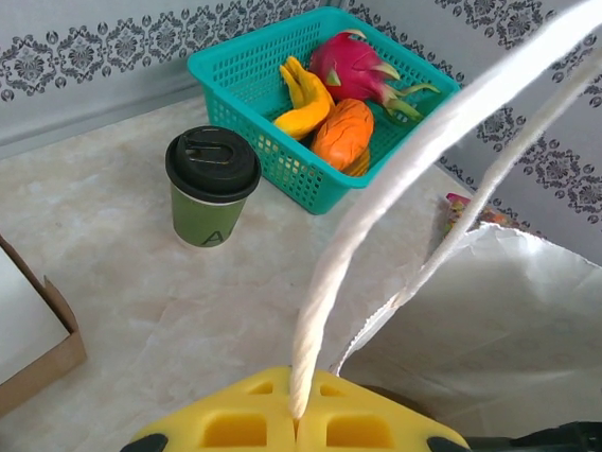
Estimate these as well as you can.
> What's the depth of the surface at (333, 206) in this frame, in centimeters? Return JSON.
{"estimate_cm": 52.6}
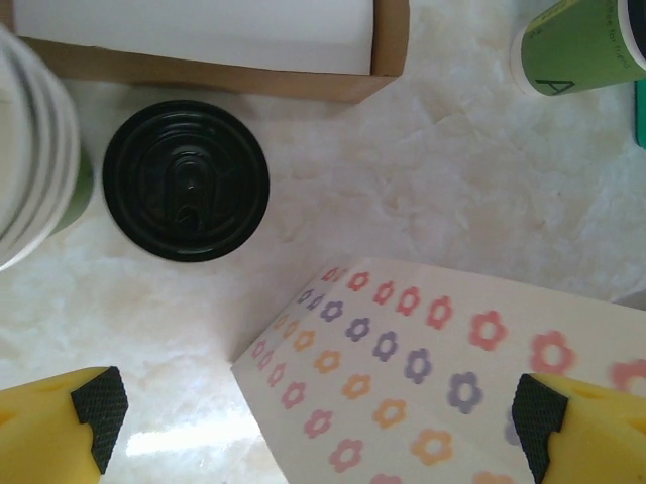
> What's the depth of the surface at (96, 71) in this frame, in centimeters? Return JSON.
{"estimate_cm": 21.0}
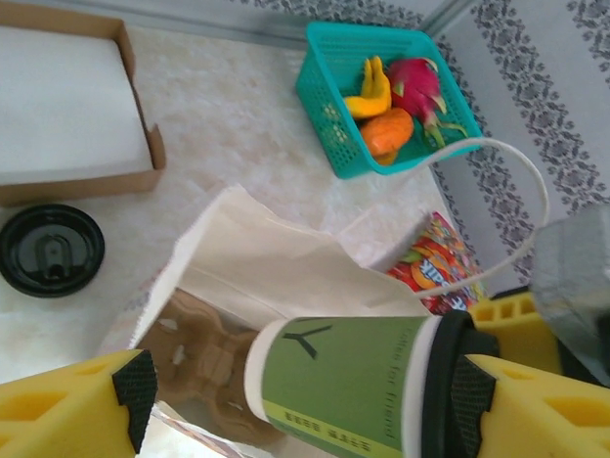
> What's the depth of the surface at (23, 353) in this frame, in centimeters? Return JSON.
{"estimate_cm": 35.3}
